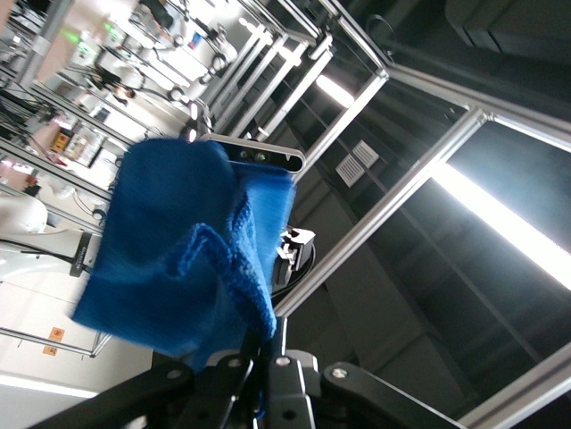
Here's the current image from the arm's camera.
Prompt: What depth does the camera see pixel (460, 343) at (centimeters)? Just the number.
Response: 221.2

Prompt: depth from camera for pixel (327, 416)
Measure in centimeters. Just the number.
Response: 10.7

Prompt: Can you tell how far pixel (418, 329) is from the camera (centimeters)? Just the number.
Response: 219.0

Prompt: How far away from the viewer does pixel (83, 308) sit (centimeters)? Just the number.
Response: 14.8

